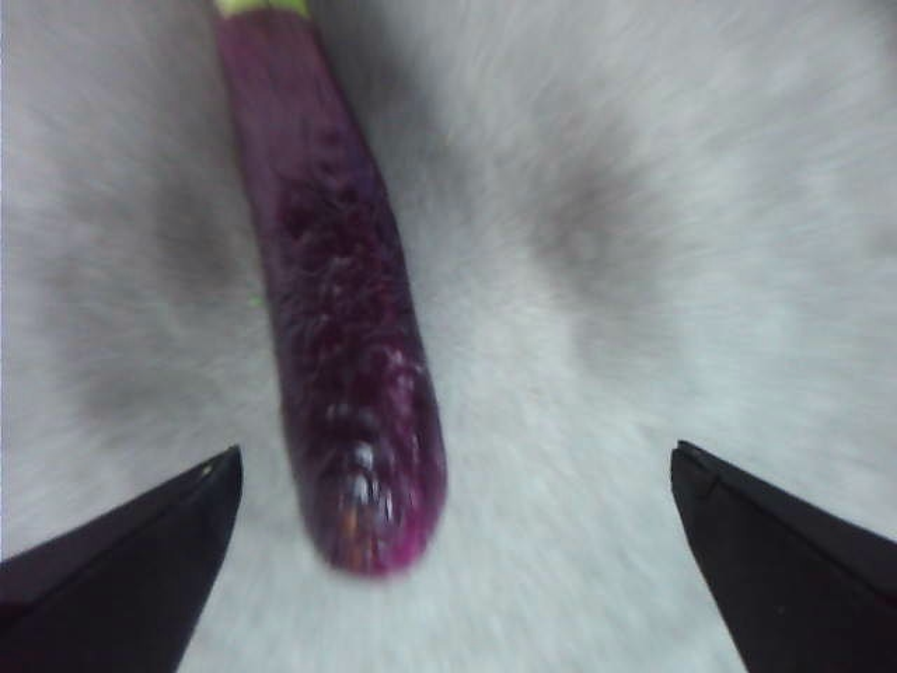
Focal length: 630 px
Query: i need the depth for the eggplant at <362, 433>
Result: 15.9 centimeters
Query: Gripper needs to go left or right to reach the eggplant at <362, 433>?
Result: Left
